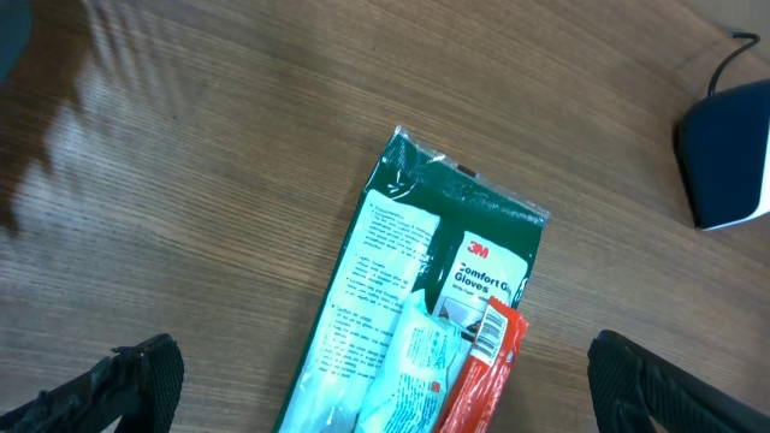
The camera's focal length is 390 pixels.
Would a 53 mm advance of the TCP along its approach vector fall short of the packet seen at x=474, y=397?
yes
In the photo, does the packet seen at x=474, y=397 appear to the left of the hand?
no
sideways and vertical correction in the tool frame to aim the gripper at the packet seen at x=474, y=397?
50 mm to the right, 114 mm down
